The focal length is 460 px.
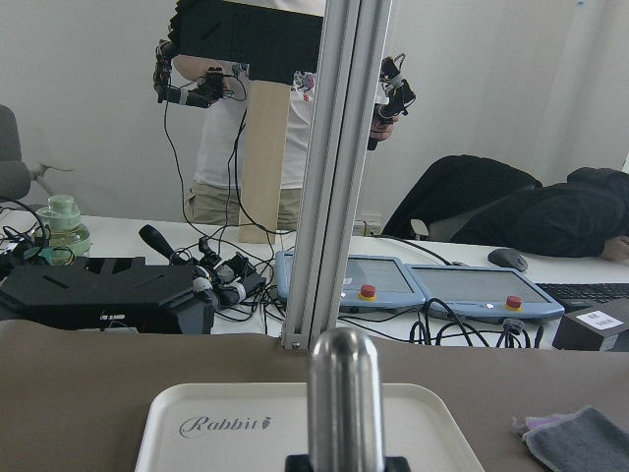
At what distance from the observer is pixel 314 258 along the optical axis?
53.7 cm

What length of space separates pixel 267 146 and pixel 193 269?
1.536ft

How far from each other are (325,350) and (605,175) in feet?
5.23

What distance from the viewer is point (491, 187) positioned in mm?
1893

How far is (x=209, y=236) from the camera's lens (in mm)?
1167

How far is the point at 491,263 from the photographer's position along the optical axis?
1.23m

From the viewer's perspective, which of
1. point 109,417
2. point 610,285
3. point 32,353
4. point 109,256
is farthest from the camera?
point 610,285

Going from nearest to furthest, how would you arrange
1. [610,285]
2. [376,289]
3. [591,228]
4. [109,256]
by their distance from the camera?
[376,289]
[109,256]
[610,285]
[591,228]

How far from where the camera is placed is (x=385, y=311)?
2.950 feet

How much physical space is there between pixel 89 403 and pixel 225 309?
412 mm

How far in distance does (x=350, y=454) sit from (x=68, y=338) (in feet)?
1.75

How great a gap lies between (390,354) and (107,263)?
44.6 cm

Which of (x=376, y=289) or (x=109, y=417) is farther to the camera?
(x=376, y=289)

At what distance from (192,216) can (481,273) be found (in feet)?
2.93

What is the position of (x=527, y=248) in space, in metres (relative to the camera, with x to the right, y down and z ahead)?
(0.630, 0.028, 1.357)

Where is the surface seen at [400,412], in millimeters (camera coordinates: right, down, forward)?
(92, 188, 495)

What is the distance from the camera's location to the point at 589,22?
2055mm

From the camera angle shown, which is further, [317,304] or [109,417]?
[317,304]

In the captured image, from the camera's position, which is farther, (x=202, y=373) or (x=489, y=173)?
(x=489, y=173)

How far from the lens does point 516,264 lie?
47.16 inches

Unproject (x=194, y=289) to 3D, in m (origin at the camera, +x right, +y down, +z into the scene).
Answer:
(-0.195, 0.082, 0.739)

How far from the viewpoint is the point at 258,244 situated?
3.787ft

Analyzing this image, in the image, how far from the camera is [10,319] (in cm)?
56.4
